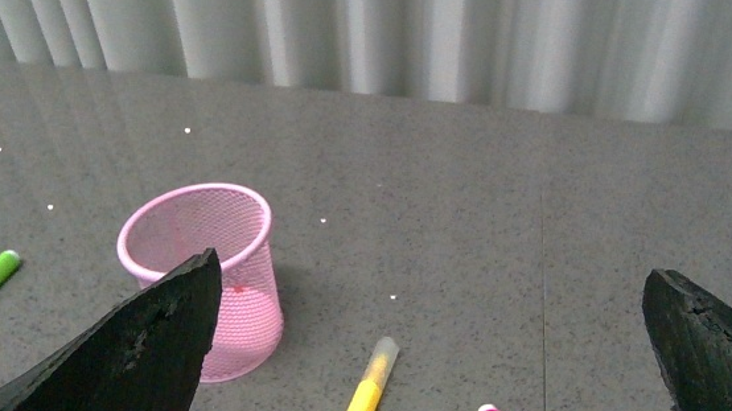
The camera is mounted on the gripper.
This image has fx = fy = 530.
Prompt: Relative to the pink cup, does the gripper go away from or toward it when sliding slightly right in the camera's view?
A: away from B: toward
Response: A

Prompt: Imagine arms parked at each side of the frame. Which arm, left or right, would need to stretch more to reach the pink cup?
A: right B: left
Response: A

